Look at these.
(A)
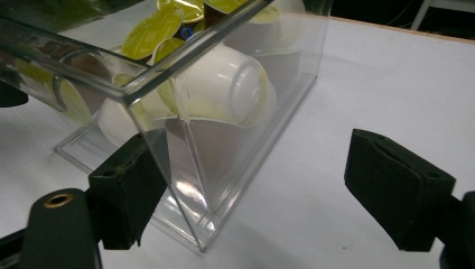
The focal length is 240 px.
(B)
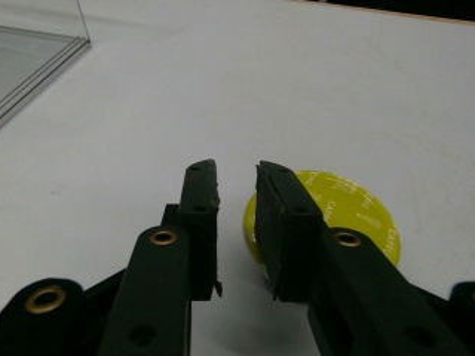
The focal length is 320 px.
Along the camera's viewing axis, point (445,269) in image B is 15 cm out.
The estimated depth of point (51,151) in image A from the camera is 20 cm.
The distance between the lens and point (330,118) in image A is 20 cm.
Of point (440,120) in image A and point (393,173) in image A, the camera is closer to point (393,173) in image A.
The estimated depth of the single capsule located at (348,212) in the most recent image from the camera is 11 cm.
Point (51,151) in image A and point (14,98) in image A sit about 6 cm from each other.
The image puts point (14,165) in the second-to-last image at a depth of 19 cm.
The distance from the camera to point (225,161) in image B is 19 cm.
